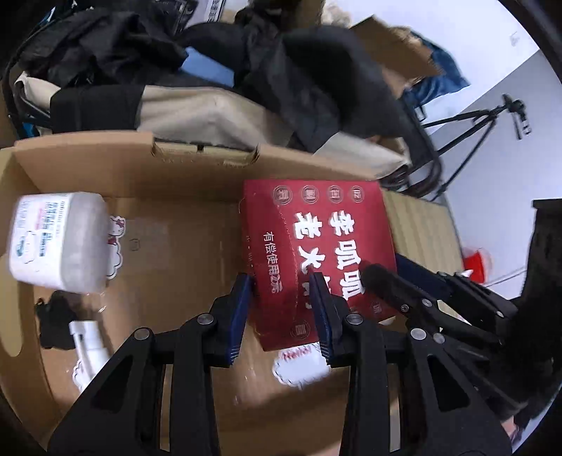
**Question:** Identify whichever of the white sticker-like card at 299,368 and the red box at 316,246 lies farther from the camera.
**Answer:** the white sticker-like card

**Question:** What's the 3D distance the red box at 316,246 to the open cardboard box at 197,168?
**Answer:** 9.3 centimeters

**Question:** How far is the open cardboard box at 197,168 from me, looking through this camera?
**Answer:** 13.5 centimeters

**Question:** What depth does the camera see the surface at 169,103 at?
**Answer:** 19.3 centimeters

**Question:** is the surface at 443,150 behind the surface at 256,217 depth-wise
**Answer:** yes

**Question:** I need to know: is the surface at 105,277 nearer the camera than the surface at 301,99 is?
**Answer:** yes

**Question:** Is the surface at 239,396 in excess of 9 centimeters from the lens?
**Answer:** yes

